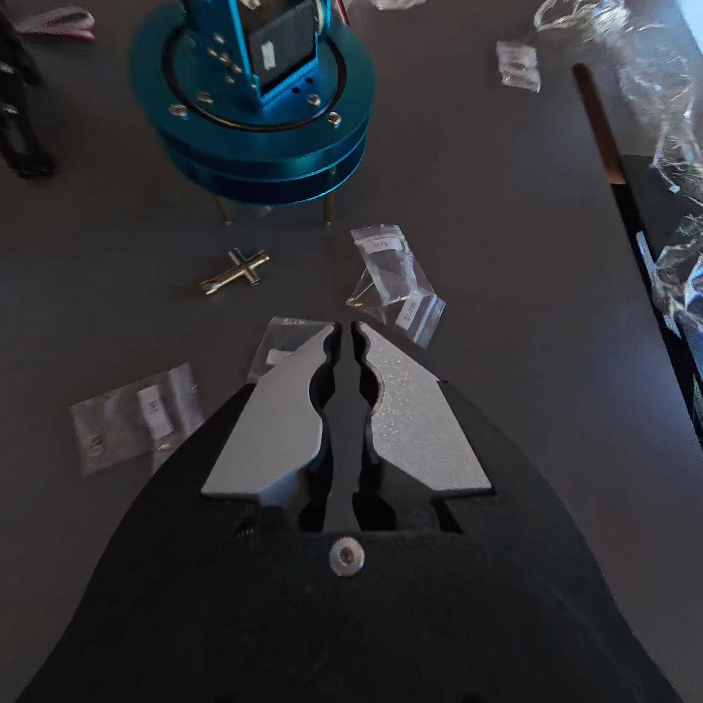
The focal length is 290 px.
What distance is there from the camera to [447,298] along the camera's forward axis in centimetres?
21.2

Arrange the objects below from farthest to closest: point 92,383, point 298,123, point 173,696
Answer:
point 92,383
point 298,123
point 173,696

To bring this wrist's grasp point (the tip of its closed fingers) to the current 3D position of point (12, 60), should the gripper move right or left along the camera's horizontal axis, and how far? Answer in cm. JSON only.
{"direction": "left", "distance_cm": 20.8}

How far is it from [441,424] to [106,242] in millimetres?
235

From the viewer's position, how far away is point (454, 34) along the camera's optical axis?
292mm

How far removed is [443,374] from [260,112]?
0.575ft

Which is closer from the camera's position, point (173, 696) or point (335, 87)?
point (173, 696)

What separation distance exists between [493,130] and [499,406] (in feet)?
0.804

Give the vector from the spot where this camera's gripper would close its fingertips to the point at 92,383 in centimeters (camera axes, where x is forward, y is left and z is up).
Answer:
(1.6, 14.7, -3.1)

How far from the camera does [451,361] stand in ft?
0.654

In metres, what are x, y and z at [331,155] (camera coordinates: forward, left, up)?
(0.148, 0.010, 0.098)

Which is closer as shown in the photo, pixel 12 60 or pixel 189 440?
pixel 189 440

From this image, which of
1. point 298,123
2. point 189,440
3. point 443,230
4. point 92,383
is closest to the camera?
point 189,440

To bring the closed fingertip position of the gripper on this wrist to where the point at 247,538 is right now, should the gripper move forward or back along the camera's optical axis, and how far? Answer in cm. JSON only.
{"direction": "back", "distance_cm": 10.0}

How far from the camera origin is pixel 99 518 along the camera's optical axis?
0.499 ft

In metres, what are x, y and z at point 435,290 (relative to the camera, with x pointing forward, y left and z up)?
(0.213, -0.061, 0.044)

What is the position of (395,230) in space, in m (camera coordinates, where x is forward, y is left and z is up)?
(0.222, -0.033, 0.091)

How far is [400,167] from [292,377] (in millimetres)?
220

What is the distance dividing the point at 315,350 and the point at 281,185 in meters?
0.099

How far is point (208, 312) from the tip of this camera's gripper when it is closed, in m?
0.097

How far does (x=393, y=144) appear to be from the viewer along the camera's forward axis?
0.245 metres

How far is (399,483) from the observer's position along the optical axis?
0.222 ft

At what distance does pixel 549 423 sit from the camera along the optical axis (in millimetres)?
195

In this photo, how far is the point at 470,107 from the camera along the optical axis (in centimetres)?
26.7

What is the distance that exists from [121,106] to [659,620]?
49.2 centimetres

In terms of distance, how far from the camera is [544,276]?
227 mm

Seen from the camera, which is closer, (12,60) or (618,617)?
(618,617)
